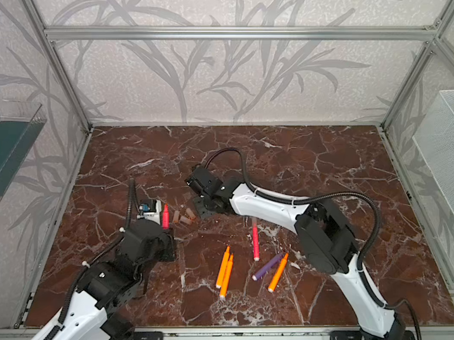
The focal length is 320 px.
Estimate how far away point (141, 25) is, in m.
0.966
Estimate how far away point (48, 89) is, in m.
1.034
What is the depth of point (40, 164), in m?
0.991
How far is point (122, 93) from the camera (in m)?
1.169
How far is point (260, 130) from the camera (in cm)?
122.9
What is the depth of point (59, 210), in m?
1.053
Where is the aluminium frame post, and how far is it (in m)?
(38, 20), 0.915 m
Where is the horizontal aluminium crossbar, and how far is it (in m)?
(52, 33), 0.955 m
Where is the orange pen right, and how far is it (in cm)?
(275, 280), 85.1 cm
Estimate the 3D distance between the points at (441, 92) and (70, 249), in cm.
109.8
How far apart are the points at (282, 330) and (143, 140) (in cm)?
77.8
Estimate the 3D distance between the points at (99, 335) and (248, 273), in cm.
40.1
